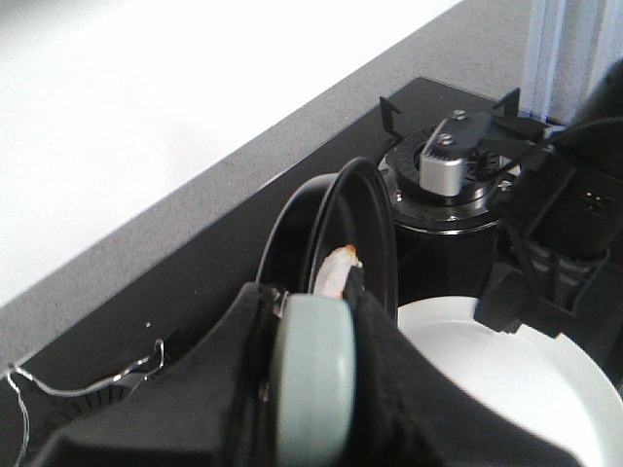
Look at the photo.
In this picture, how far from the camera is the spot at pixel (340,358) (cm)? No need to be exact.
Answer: ~8 cm
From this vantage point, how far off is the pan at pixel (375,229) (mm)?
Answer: ~255 mm
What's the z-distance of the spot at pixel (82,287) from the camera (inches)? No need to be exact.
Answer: ~22 in
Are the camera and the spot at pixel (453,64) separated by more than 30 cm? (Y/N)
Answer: Y
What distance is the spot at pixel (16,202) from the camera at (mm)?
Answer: ~519 mm
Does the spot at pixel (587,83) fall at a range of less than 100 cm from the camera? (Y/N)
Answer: Y
